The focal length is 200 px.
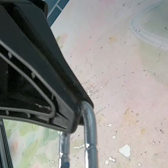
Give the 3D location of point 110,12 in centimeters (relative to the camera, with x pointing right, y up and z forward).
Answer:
(6.5, 15.6, 48.3)

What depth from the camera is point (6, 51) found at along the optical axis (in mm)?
97

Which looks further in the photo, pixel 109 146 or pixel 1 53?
pixel 109 146

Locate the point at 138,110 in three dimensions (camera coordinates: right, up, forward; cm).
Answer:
(9.0, -4.2, 32.0)

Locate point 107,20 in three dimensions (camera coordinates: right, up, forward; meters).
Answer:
(0.057, 0.136, 0.479)

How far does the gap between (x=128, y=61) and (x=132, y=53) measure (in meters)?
0.02

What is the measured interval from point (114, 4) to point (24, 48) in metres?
0.43

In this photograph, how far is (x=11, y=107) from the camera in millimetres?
111

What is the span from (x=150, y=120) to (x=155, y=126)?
1.3cm

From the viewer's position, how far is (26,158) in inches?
18.20

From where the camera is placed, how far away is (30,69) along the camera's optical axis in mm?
92

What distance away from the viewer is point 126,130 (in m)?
0.32

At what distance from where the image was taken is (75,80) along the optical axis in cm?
10.2

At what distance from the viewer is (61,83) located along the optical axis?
0.10 meters

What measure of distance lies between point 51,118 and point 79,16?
1.659 ft

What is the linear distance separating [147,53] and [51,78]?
300mm

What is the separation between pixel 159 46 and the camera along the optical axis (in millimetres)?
348

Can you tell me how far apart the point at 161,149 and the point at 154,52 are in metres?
0.16

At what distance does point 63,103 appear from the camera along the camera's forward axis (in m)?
0.09
